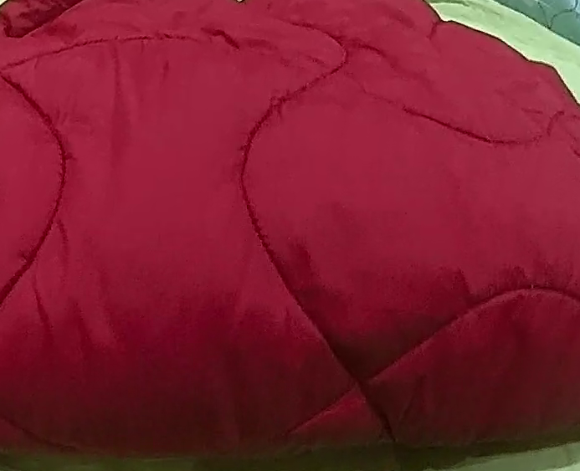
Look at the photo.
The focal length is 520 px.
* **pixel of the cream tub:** No cream tub in this image
